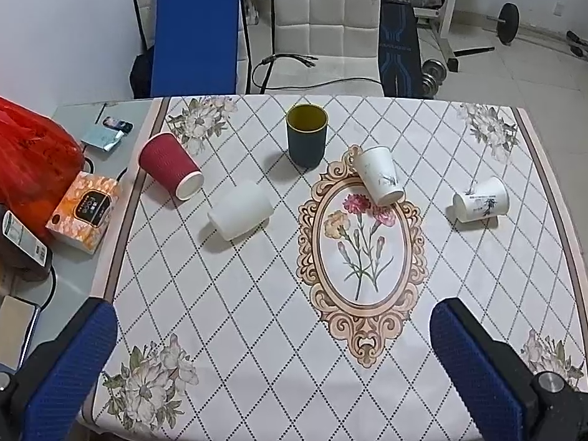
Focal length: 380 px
In camera terms, the target is the dark green cup located at (307, 120): what left/right, up/down and forward/back move should the red plastic bag located at (17, 156) make to get there? [cm]
53.9 centimeters to the right; 6.5 centimeters up; 9.2 centimeters forward
Which way, left or right, should the red plastic bag located at (17, 156) be dragged across the image to reach the red cup located at (162, 159)?
right
With an aperture of 12 centimeters, is the gripper wide enough for the dark green cup located at (307, 120)?
yes
To put the dark green cup located at (307, 120) where the orange box located at (79, 221) is, should it go right or left in the photo?
left
Does the red cup located at (162, 159) exceed the width that fits between gripper fingers opened to 10 centimeters?
no
The orange box located at (79, 221) doesn't move. Which direction in the frame, up or down, does the dark green cup located at (307, 120) have to travel to reach it?
down
